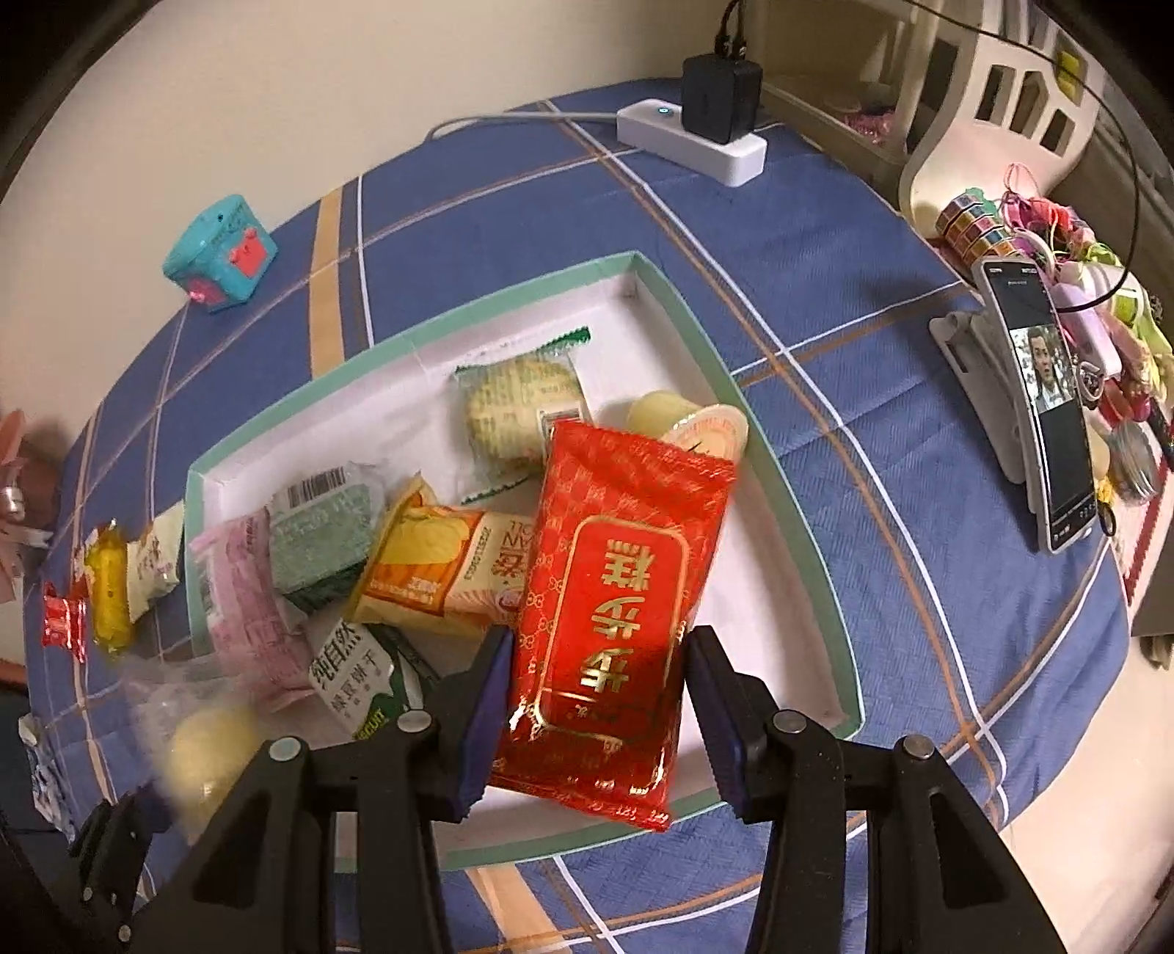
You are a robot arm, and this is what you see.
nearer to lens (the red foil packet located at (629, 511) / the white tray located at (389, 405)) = red foil packet
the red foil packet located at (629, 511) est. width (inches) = 1.7
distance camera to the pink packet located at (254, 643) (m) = 0.159
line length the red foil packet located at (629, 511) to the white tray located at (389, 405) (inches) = 6.4
